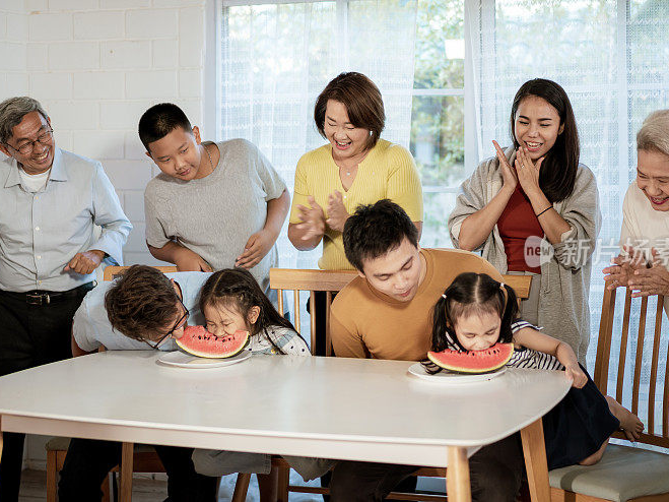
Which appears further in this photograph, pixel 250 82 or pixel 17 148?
pixel 250 82

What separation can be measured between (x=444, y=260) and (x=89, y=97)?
2.17 meters

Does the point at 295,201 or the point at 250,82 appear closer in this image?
the point at 295,201

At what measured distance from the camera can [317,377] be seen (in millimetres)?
2213

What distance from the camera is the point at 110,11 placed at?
3.84 meters

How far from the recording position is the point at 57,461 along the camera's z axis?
8.93 ft

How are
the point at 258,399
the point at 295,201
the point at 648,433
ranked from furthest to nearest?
1. the point at 295,201
2. the point at 648,433
3. the point at 258,399

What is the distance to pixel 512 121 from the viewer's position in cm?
282

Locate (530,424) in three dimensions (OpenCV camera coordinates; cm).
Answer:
(45, 40, 191)

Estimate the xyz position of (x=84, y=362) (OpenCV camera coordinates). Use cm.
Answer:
(-75, 33, 251)

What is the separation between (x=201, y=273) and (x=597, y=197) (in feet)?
4.42

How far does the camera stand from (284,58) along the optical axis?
376 centimetres

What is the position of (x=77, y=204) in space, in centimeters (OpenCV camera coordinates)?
(-99, -18, 322)

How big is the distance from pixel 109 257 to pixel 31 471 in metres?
1.45

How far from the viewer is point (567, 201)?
108 inches

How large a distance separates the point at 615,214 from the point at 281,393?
2.00m

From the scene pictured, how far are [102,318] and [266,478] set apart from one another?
74cm

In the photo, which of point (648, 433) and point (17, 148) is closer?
point (648, 433)

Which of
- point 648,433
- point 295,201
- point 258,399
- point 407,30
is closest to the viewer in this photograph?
point 258,399

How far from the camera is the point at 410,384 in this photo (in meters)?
2.11

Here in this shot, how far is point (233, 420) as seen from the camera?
1.84m

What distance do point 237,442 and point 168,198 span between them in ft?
4.73

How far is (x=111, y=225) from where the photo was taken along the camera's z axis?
3295mm
